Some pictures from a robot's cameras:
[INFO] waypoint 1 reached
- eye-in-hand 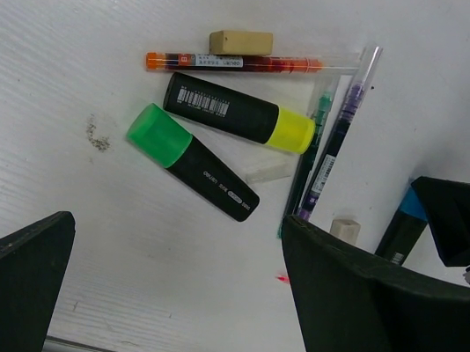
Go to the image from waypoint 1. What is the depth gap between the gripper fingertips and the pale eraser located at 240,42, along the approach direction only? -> About 10.3 cm.
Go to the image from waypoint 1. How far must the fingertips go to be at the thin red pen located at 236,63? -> About 11.0 cm.
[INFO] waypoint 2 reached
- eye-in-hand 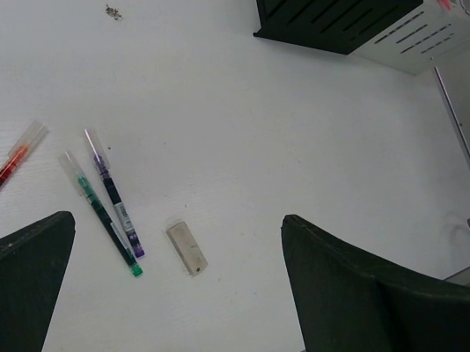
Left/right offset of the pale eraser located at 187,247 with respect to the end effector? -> 0.4 cm right.
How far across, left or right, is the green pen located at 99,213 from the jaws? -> 8.1 cm left.
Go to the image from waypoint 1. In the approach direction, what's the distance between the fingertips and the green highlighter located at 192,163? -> About 6.3 cm.
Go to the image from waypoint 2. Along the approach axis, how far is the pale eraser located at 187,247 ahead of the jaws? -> About 9.2 cm.
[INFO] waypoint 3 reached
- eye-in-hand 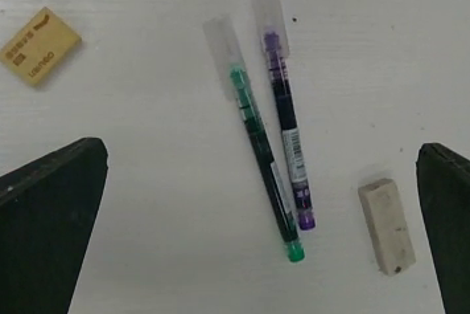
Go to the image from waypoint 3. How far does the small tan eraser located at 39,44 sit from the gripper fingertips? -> About 14.2 cm.
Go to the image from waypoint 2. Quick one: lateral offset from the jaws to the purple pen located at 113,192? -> 7.0 cm left.
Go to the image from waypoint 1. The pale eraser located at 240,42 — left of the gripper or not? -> No.
